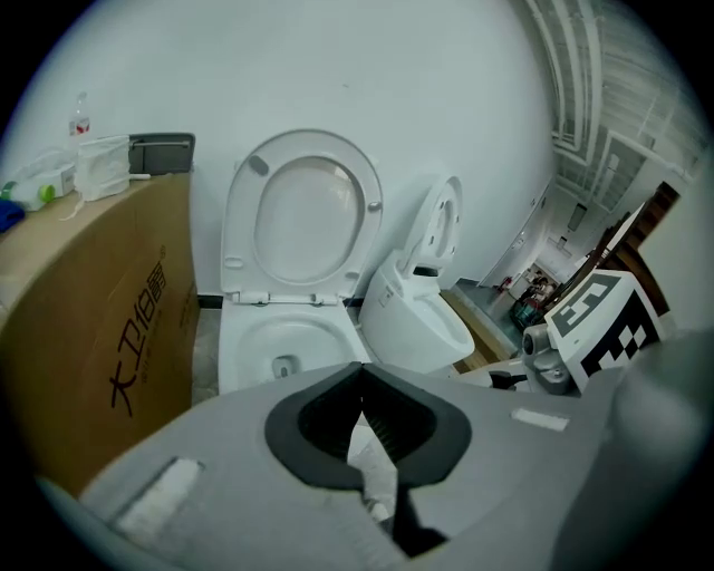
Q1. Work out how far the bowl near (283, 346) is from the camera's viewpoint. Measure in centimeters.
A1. 47.9 cm

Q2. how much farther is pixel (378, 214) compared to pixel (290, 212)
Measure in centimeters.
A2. 8.1 cm

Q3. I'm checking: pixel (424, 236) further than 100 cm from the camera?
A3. No

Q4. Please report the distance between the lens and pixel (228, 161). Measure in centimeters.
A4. 36.7 cm

